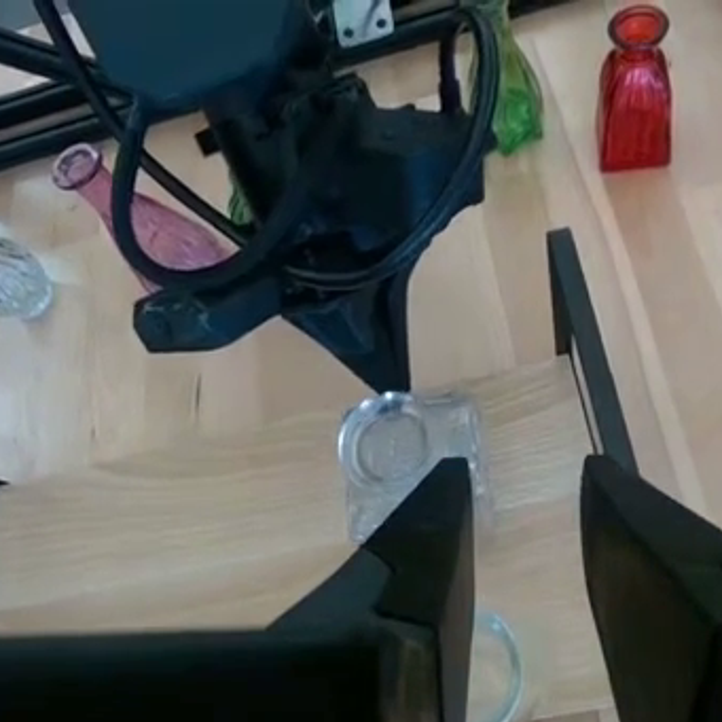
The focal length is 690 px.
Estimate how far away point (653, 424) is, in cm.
44.2
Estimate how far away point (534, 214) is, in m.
0.522
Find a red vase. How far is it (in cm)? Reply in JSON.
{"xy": [636, 85], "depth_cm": 45.8}
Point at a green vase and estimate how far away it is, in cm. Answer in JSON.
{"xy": [519, 115], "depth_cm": 53.1}
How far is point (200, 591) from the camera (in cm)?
41.4
